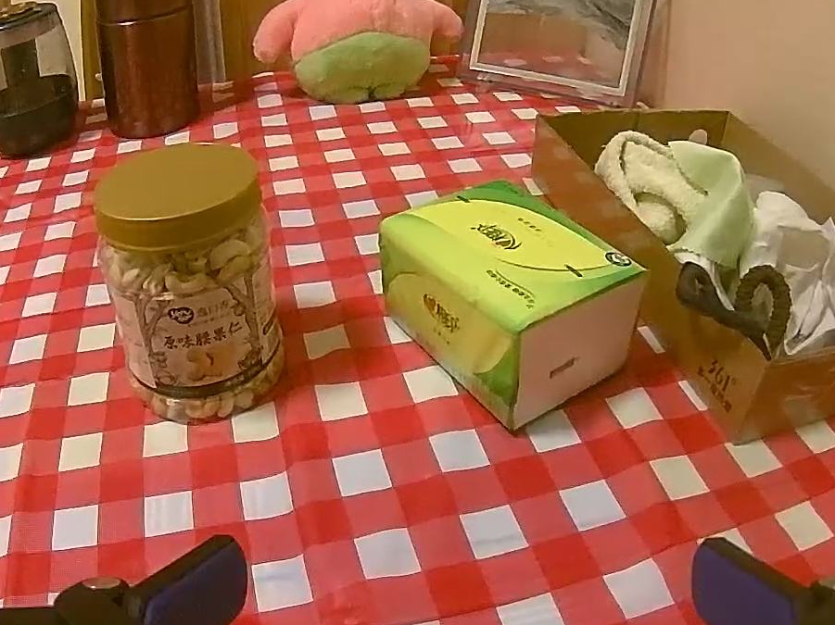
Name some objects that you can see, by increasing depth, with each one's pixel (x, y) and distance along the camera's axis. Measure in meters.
- plastic jar of cashews: [184, 264]; 0.320 m
- green tissue pack: [522, 305]; 0.337 m
- folded light green towel: [693, 196]; 0.441 m

